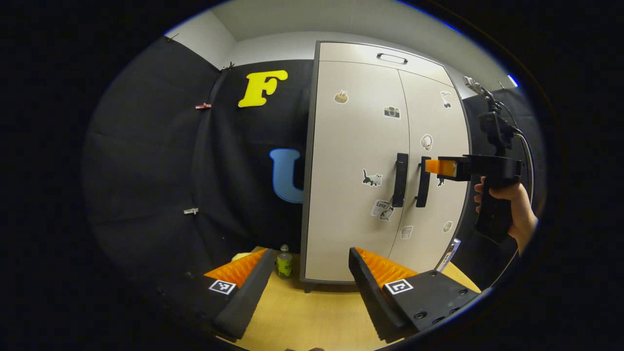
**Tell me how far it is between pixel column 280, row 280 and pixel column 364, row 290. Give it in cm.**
Around 68.2 centimeters.

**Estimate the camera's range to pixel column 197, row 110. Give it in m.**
Around 0.730 meters.

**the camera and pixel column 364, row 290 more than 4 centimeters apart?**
Yes.

